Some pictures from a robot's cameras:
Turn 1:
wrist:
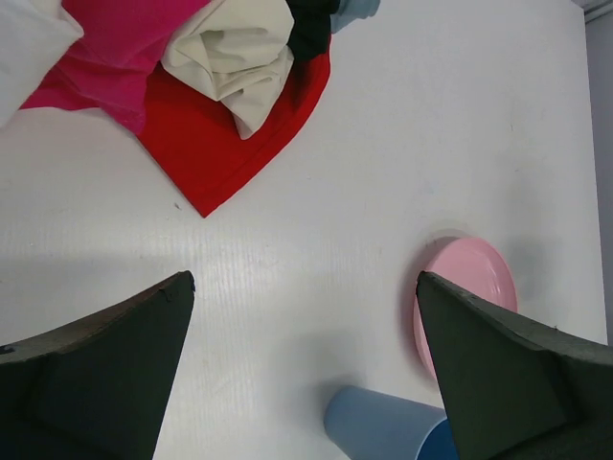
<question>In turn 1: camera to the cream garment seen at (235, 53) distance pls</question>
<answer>0.248 m</answer>
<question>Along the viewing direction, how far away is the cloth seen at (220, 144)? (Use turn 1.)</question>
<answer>0.323 m</answer>
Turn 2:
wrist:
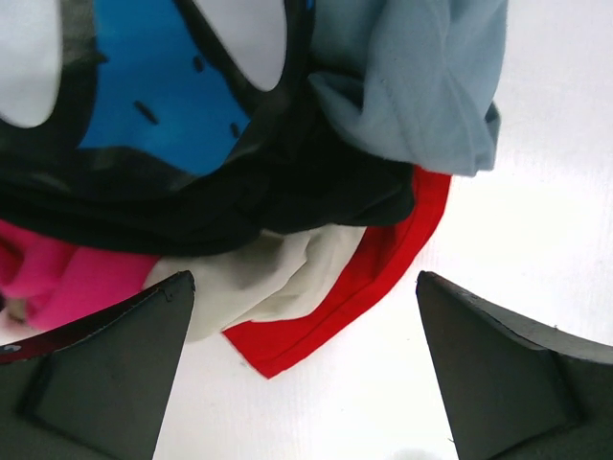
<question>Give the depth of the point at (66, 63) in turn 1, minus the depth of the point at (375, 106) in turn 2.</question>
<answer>0.102 m</answer>
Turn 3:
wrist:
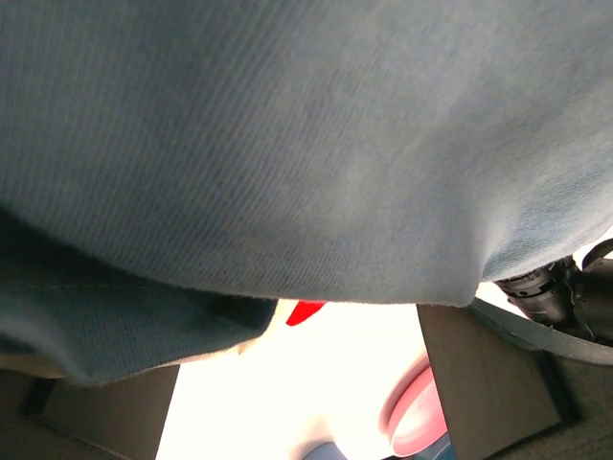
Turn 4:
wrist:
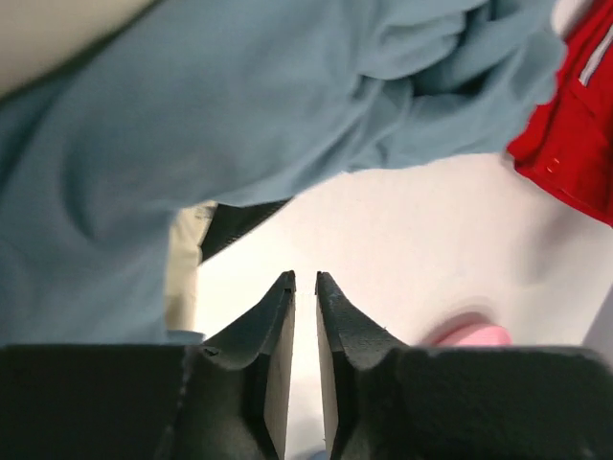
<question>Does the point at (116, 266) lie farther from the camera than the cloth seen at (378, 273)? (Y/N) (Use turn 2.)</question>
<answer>N</answer>
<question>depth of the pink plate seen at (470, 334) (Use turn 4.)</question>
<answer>0.451 m</answer>
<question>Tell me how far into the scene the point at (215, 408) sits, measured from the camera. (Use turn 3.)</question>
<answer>0.334 m</answer>
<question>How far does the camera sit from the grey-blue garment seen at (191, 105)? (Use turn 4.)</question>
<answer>0.111 m</answer>
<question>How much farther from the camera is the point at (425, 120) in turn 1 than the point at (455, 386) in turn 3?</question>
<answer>0.374 m</answer>
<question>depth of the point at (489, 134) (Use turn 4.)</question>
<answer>0.288 m</answer>
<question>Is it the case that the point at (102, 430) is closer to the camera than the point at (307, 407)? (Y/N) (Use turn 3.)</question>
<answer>Y</answer>
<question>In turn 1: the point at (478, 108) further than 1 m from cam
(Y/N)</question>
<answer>N</answer>
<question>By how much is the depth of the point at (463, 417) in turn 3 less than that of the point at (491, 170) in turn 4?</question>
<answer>0.275 m</answer>
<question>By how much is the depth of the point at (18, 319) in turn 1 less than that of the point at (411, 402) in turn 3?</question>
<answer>0.256 m</answer>
